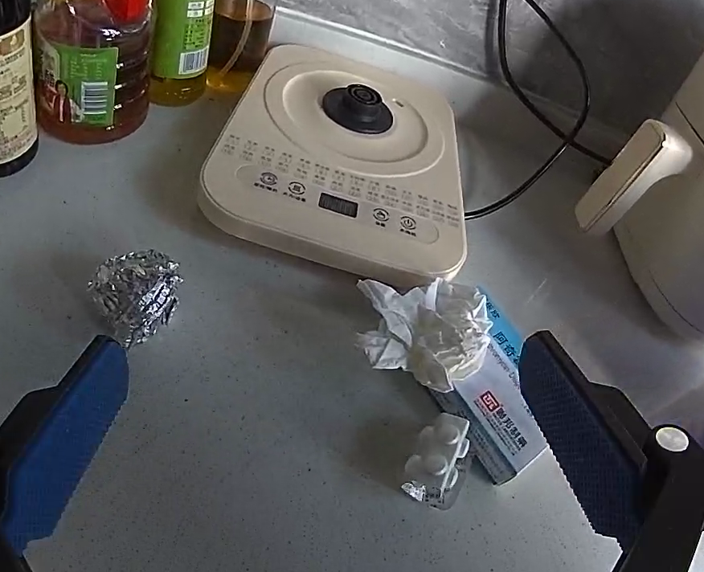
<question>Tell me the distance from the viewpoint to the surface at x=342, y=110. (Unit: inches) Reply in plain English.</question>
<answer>The surface at x=342, y=110 lies at roughly 13.8 inches from the camera.</answer>
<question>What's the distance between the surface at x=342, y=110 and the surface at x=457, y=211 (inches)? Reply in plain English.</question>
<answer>As the crow flies, the surface at x=342, y=110 to the surface at x=457, y=211 is 4.5 inches.</answer>
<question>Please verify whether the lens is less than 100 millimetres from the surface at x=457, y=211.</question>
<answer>nope</answer>
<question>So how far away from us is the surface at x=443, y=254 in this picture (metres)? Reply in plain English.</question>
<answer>The estimated depth of the surface at x=443, y=254 from the camera is 0.298 metres.</answer>
